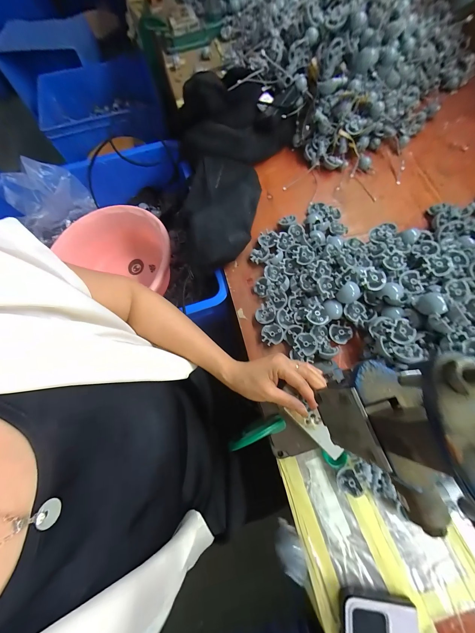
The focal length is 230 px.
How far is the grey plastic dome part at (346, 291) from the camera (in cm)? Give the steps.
Opposite edges: (356, 283), (341, 303)
Physical span ≈ 4.0 cm
Span in the image = √((356 − 341)² + (303 − 283)²) = 25 px
Depth = focal length × physical span ÷ span in the image = 230 × 4.0 ÷ 25 = 36.8 cm
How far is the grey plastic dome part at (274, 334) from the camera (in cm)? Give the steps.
Opposite edges: (260, 334), (284, 334)
Physical span ≈ 4.1 cm
Span in the image = 284 − 260 = 24 px
Depth = focal length × physical span ÷ span in the image = 230 × 4.1 ÷ 24 = 39.3 cm
